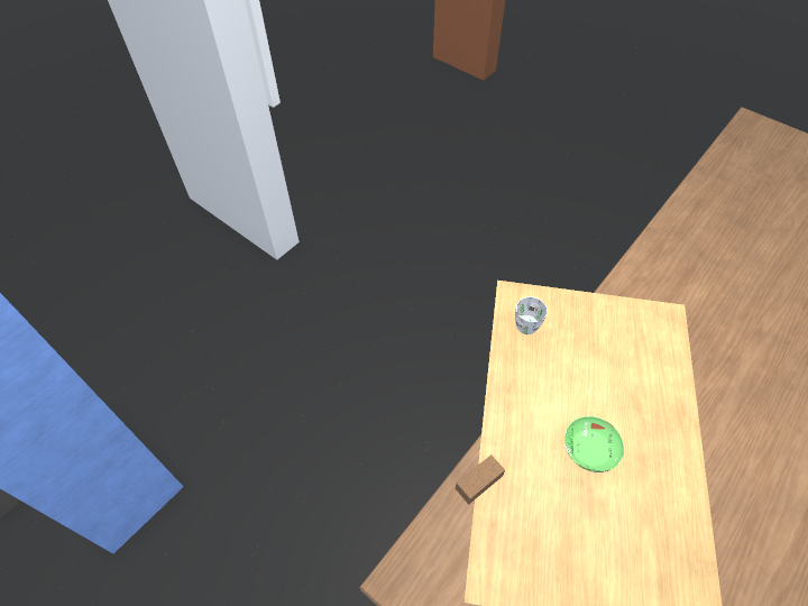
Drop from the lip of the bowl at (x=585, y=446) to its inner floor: 0.019 meters
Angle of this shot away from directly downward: 35°
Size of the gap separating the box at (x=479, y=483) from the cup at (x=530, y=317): 0.255 meters
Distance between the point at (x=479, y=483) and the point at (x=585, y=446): 0.197 meters
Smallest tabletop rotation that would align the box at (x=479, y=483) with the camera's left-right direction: 38°
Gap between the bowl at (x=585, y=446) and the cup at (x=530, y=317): 0.183 meters
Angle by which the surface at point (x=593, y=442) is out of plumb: 90°
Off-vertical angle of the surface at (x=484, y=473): 90°
